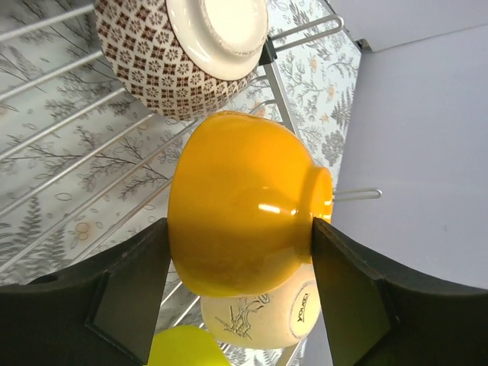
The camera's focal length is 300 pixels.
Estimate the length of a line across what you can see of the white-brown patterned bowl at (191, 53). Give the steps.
Physical span ≈ 9.2 cm
Edge pixels: (108, 60), (258, 60)
Span in pixels = 258 - 108 = 150 px
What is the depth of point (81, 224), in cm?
21.9
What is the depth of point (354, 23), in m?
0.489
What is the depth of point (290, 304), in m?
0.231
